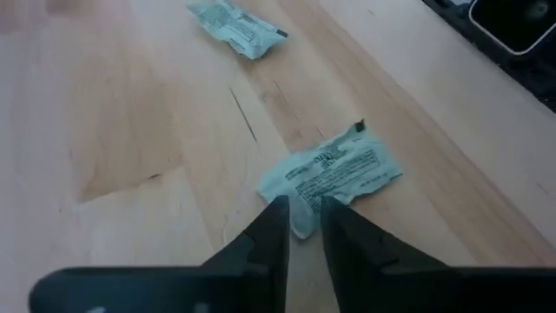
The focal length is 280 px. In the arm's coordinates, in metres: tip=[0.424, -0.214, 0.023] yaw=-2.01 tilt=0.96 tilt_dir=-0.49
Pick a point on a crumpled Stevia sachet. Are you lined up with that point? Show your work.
Crumpled Stevia sachet: pixel (331, 174)
Going straight down, the gripper lands at: (305, 211)
Error right in the image ~ 0.011 m
Error up in the image ~ 0.016 m
Image right, in the arm's axes = (cos(yaw), sin(yaw)) = (cos(-2.01), sin(-2.01)) = (-0.425, -0.905)
Image up, in the arm's axes = (-sin(yaw), cos(yaw)) = (0.905, -0.425)
Move = error right * image right + error up * image up = 0.011 * (-0.425, -0.905) + 0.016 * (0.905, -0.425) = (0.010, -0.017) m
New position = tip + move = (0.424, -0.214) + (0.010, -0.017) = (0.434, -0.231) m
Length of the move = sqrt(0.010**2 + (-0.017)**2) = 0.01972 m
Lined up (within 0.02 m)? 0.01972 < 0.02, so yes
